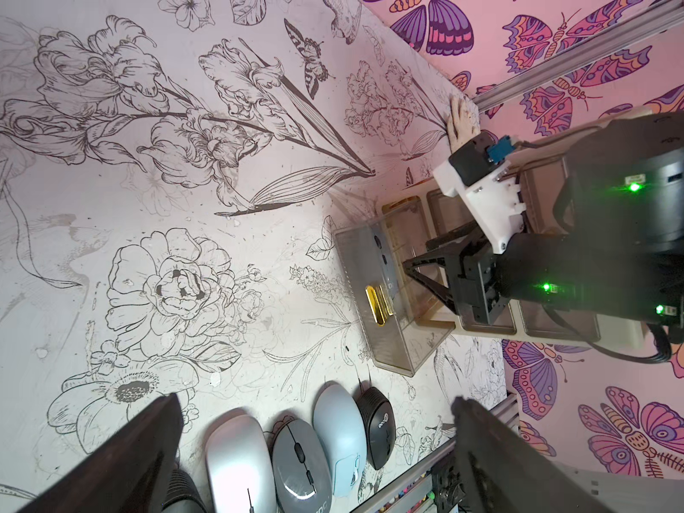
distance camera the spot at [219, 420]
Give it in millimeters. 263 millimeters
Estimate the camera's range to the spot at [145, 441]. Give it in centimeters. 7.4 centimeters
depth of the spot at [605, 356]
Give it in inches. 26.7 inches
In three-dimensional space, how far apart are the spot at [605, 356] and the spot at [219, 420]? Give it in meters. 0.800 meters
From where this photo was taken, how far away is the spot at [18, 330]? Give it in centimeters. 17.5 centimeters
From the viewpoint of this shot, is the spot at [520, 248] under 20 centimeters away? no
